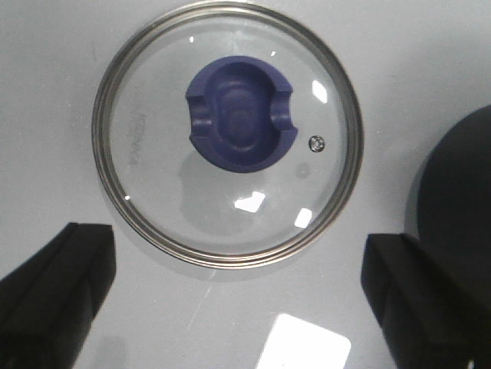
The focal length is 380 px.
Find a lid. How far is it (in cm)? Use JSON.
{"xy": [227, 136], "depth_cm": 20.1}
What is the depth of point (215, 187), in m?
0.25
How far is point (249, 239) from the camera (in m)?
0.25
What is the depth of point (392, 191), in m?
0.26
